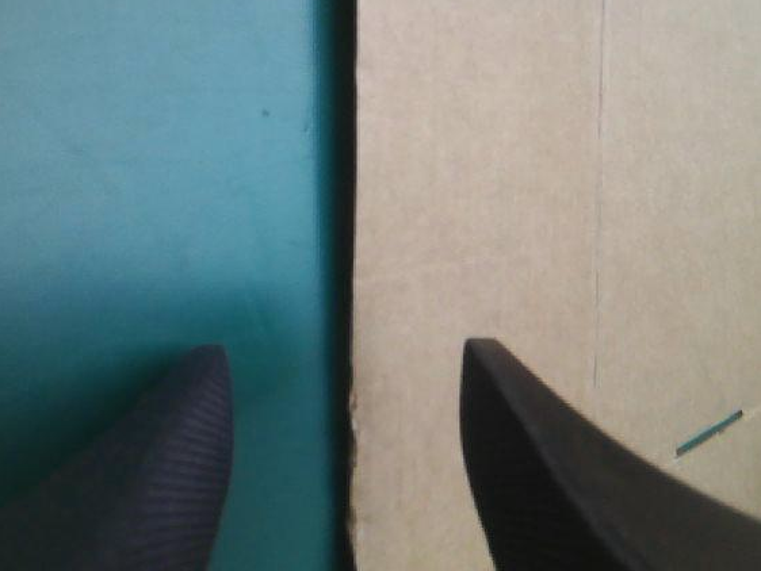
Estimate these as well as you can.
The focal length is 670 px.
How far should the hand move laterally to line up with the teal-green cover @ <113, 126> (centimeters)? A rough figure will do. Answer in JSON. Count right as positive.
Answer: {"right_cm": -4}
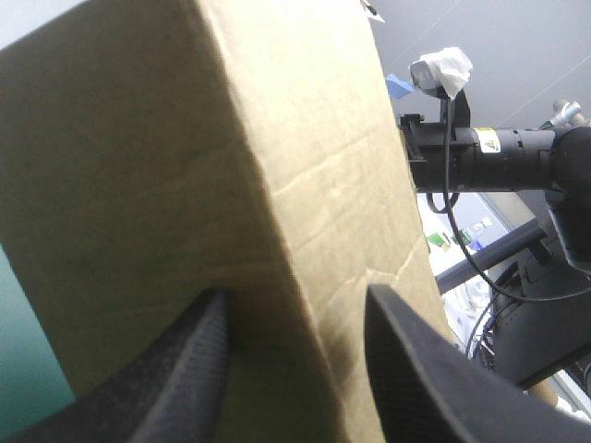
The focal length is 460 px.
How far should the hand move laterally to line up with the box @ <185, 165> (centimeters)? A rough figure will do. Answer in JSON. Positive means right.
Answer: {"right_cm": -3}
